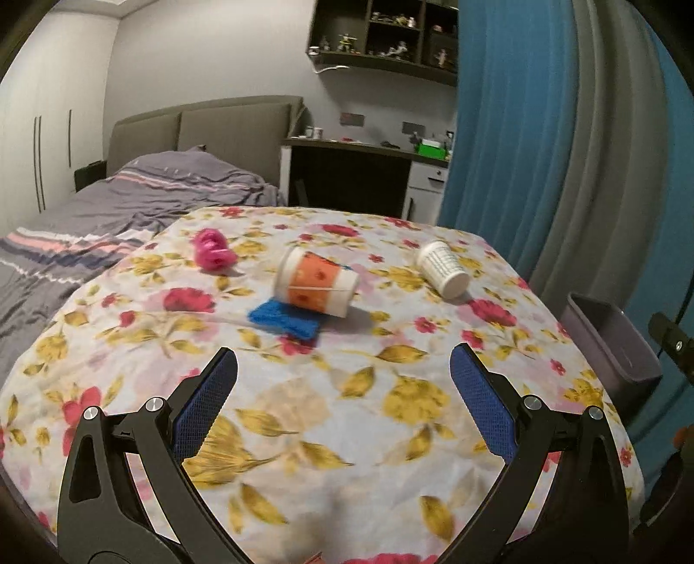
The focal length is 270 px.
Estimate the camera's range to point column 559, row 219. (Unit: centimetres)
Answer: Its depth is about 49.0 centimetres.
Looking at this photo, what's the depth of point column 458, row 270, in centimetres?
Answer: Somewhere near 35.2 centimetres.
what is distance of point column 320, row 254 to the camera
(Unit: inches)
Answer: Somewhere near 17.8 inches.
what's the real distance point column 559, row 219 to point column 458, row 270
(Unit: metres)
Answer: I get 0.427 metres.
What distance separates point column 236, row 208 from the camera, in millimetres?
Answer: It's roughly 635 millimetres from the lens.
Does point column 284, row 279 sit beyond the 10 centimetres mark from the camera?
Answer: yes
